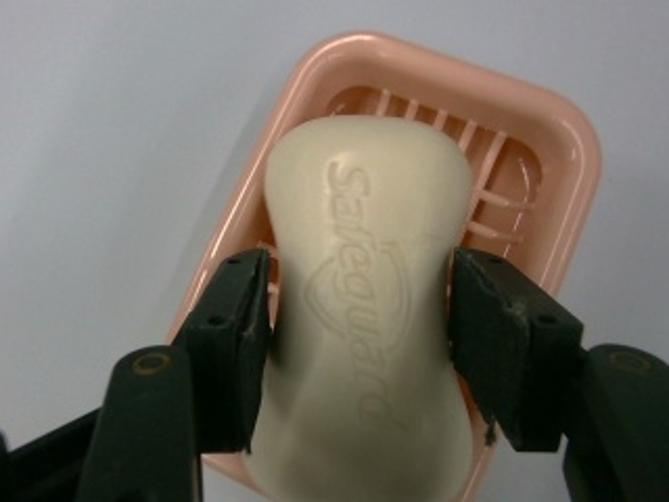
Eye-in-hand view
From where the picture was taken, the spot at (596, 233) is about 14.5 centimetres away.
The spot at (375, 419) lies at a distance from the pink soap dish at (550, 134) of about 8.8 centimetres.
The camera sees the pink soap dish at (550, 134) at a depth of 12.1 centimetres.
The depth of the soap bar at (366, 304) is 8.6 centimetres.
The offset in depth of the spot at (649, 61) relative to the spot at (350, 333) is 6.6 centimetres.
